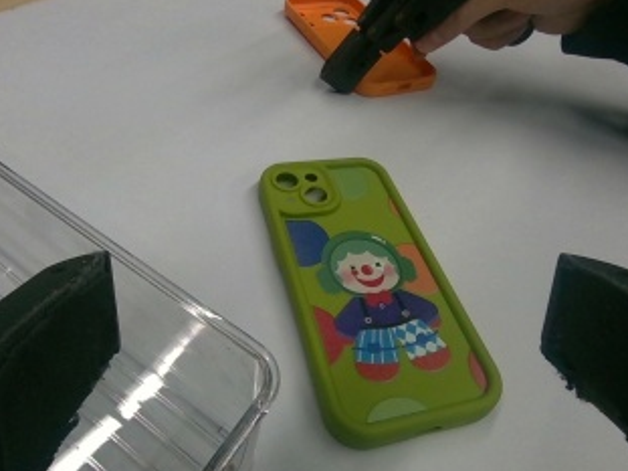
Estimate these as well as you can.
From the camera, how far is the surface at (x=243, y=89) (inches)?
approximately 12.4 in
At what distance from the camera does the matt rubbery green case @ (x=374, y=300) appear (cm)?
approximately 19.9 cm
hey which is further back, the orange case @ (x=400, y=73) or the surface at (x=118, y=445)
the orange case @ (x=400, y=73)
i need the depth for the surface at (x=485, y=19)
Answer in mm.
approximately 309 mm
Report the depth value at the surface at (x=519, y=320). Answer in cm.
approximately 22.0 cm
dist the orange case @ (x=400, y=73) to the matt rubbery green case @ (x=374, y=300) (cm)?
approximately 22.6 cm
